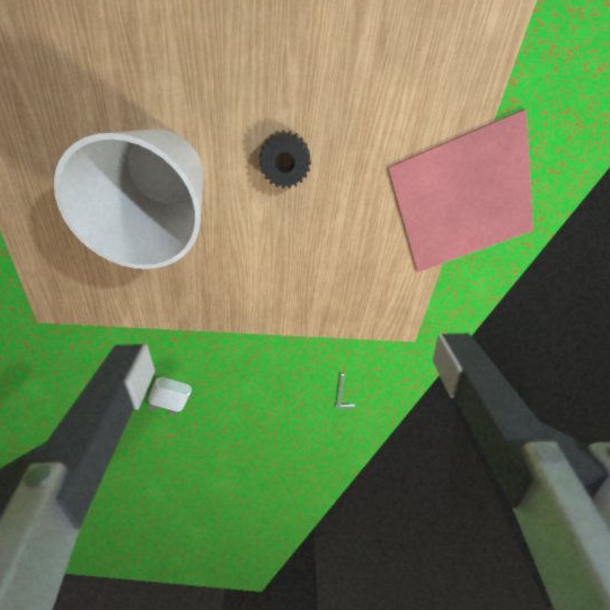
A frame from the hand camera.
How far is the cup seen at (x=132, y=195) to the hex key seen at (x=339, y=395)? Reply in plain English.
It's about 29.0 cm.
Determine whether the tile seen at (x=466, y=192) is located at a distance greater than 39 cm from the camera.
no
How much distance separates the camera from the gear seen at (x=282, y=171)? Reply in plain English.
Its depth is about 26.8 cm.
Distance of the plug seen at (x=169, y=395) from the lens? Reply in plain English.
39.8 cm or so.
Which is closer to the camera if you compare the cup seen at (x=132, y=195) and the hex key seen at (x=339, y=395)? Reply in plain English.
Looks like the cup.
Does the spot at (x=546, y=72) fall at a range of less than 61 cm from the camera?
yes
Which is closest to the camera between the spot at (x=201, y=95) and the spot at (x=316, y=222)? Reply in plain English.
The spot at (x=201, y=95) is closer.
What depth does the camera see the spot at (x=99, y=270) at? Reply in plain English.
32.4 cm from the camera.
